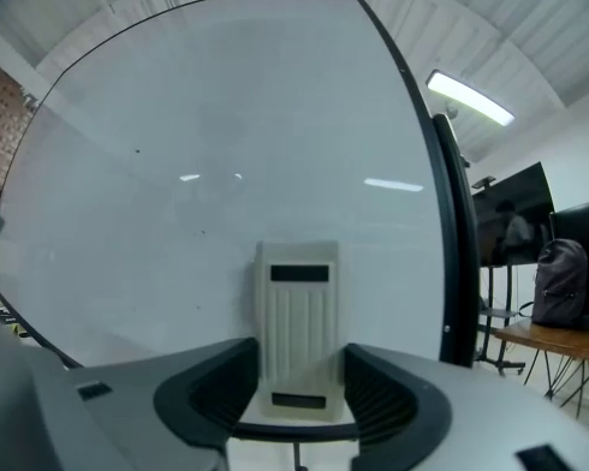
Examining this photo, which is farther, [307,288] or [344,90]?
[344,90]

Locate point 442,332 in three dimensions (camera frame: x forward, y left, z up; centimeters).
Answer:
(11.4, -12.6, -8.1)

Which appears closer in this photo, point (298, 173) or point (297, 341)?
point (297, 341)

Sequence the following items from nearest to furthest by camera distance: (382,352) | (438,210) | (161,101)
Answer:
(382,352) < (438,210) < (161,101)

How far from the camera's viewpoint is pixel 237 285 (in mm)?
127

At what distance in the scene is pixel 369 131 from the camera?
5.87 inches

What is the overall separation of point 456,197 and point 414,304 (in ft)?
0.366

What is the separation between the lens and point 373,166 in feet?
0.464

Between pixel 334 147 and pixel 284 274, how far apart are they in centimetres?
11.9

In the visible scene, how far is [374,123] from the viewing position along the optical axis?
15.1 centimetres

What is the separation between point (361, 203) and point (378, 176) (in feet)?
0.099

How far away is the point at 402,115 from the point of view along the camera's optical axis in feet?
0.510

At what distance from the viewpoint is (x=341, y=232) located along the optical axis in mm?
132

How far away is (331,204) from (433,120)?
6.83 inches

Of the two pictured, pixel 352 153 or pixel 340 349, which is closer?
pixel 340 349

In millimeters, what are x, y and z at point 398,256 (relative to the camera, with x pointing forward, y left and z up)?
(127, -80, -16)

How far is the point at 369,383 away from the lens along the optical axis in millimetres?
59

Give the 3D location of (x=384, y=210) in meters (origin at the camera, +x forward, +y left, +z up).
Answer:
(0.134, -0.071, 0.020)

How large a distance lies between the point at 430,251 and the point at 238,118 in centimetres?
21.4

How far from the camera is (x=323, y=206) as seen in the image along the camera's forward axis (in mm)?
137

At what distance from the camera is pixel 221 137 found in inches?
6.13

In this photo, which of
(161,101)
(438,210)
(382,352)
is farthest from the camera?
(161,101)

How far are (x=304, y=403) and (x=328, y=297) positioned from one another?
2.59 inches
